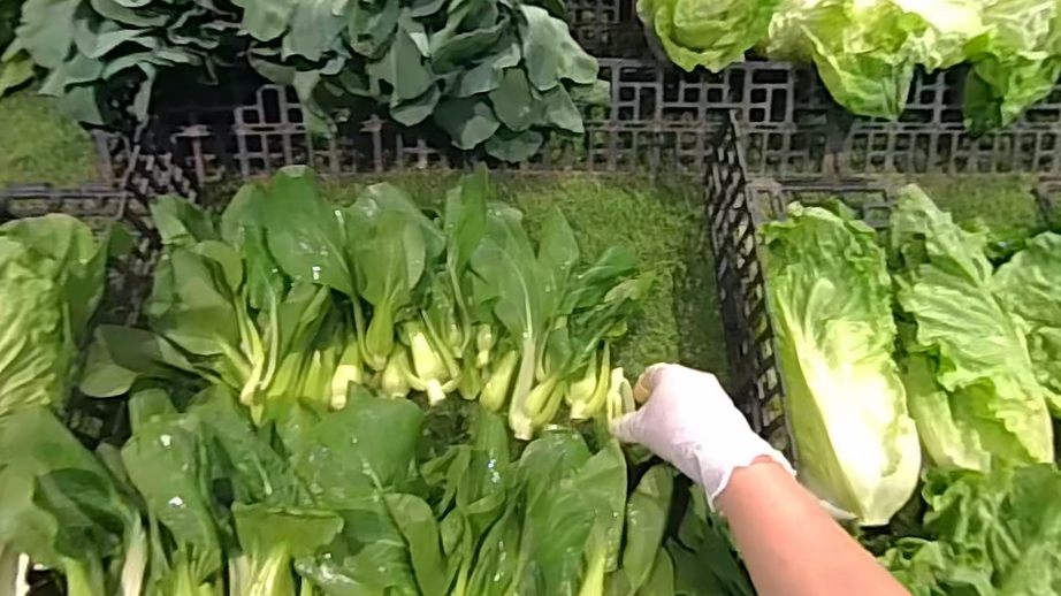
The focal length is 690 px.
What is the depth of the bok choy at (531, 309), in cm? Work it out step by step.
Endpoints: (547, 218), (528, 439)
Physical size ≈ 18.5 cm
Size in pixels = sqrt((547 - 528)^2 + (439 - 218)^2) = 222 px
Distance = focal length * physical size / size in pixels = 690 * 18.5 / 222 = 57.5 cm
